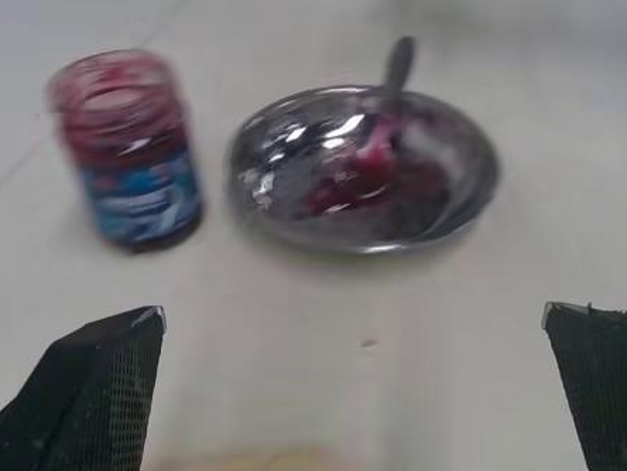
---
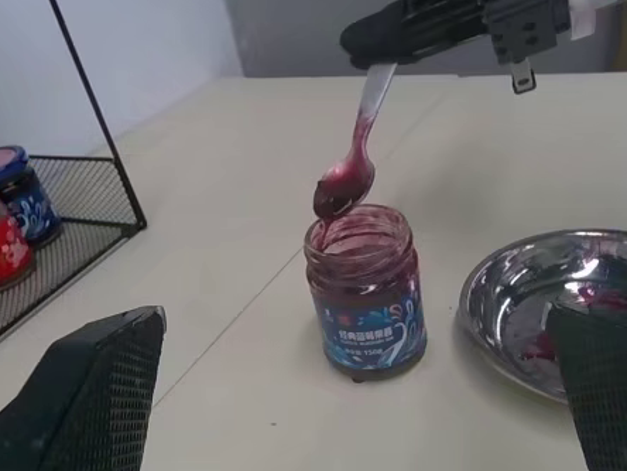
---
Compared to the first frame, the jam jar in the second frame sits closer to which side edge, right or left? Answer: right
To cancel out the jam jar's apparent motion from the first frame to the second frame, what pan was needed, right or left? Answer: right
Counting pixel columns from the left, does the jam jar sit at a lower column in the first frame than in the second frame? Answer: yes
